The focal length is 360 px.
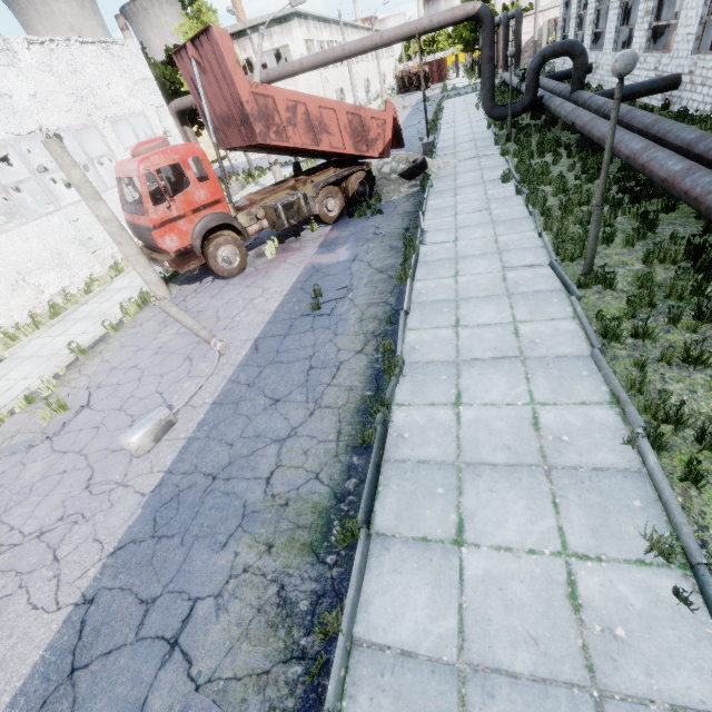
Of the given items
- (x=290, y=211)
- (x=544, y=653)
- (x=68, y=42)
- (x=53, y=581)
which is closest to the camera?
(x=544, y=653)

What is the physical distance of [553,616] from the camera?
10.4 feet

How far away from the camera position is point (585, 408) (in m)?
4.72

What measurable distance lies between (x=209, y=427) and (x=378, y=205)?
11107 mm

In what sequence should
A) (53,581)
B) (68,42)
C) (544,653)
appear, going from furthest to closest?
1. (68,42)
2. (53,581)
3. (544,653)

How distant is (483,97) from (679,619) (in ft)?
67.2

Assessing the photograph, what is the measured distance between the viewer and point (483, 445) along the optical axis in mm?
4652

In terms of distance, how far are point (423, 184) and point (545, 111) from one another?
1097 cm

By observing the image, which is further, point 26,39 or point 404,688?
point 26,39

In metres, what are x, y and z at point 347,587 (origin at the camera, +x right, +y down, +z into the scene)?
(-0.09, 2.43, 3.72)

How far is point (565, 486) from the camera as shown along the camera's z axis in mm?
4004

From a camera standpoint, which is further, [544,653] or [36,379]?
[36,379]

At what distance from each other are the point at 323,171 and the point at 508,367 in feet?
35.4

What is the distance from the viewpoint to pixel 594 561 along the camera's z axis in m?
3.41

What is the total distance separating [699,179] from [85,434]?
1230 cm

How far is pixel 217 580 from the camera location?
4.10 meters

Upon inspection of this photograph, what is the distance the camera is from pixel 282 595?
12.5 ft

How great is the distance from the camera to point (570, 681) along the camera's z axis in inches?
111

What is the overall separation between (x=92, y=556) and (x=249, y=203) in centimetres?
1081

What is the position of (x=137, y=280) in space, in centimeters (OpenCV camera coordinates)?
(-837, -287, 1362)

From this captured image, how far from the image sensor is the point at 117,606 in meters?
4.13

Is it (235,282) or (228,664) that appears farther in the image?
(235,282)

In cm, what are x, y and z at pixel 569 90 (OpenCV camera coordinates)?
(1008, -1255, 1684)
